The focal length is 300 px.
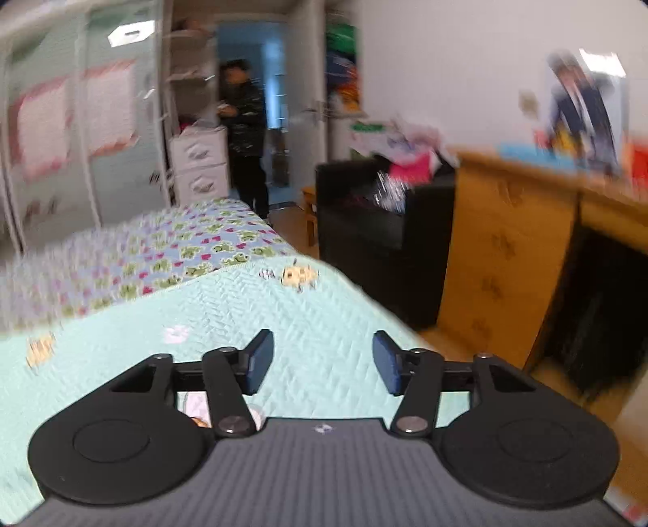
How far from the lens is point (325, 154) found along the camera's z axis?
2.064 meters

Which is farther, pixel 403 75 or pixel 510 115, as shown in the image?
pixel 403 75

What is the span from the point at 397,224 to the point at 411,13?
1305mm

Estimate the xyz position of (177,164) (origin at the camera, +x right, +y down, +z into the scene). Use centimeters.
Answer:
(-97.2, -66.2, 168.6)

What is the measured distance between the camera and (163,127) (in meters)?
1.591

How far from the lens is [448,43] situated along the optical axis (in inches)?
44.60

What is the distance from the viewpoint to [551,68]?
762 mm

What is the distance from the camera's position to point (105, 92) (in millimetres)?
1268

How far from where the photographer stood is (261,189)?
213.0 cm

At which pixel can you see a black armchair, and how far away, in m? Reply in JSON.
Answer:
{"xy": [381, 239], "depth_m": 1.062}

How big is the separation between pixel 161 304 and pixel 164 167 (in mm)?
1578

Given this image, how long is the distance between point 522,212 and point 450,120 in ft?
2.842

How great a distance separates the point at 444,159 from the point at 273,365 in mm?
1325

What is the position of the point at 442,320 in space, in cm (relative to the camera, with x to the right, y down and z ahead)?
(43.8, 20.4, 109.5)

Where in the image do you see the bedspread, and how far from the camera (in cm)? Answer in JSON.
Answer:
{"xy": [227, 316], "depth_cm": 46.6}

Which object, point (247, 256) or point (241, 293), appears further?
point (247, 256)

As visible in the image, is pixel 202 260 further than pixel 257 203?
No

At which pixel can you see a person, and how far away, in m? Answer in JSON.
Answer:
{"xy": [243, 134], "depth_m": 1.923}

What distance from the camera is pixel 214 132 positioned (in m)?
1.735

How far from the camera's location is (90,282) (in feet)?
1.952
